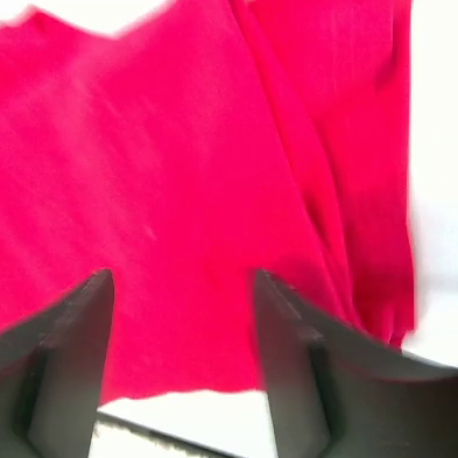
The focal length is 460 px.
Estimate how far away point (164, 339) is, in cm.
24.0
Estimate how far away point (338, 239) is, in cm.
20.1
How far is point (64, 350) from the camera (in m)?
0.09
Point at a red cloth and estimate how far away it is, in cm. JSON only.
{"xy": [197, 148], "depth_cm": 21.1}
